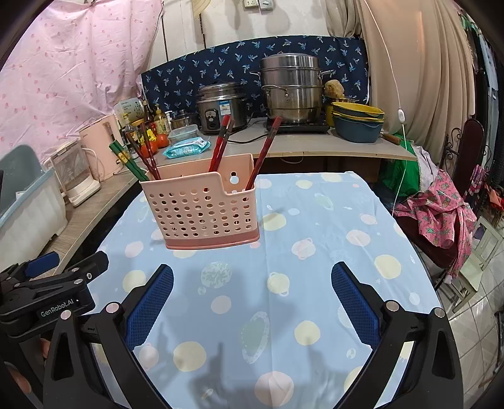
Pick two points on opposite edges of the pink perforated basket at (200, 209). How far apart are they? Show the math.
Physical size ≈ 16.1 cm
Opposite edges: (195, 160), (207, 248)
Apparent size = sqrt((207 - 195)^2 + (248 - 160)^2) = 89 px
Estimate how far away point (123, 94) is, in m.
0.861
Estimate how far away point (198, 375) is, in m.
0.172
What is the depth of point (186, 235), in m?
0.339
